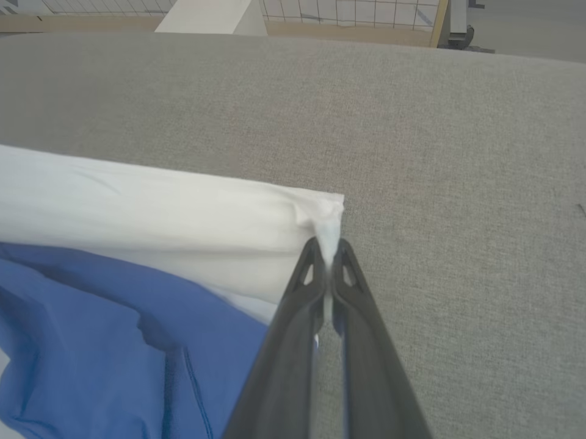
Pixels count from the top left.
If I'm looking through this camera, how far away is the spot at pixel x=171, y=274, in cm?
It's roughly 19.6 cm from the lens.

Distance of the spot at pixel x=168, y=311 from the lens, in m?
0.192 m, roughly.

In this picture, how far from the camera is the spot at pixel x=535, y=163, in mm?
Estimated at 214 mm.

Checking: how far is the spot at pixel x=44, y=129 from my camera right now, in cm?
The depth is 32.5 cm.

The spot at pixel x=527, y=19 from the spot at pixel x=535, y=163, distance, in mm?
Roughly 810 mm in a straight line.

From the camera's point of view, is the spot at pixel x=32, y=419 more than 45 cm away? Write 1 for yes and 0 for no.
0

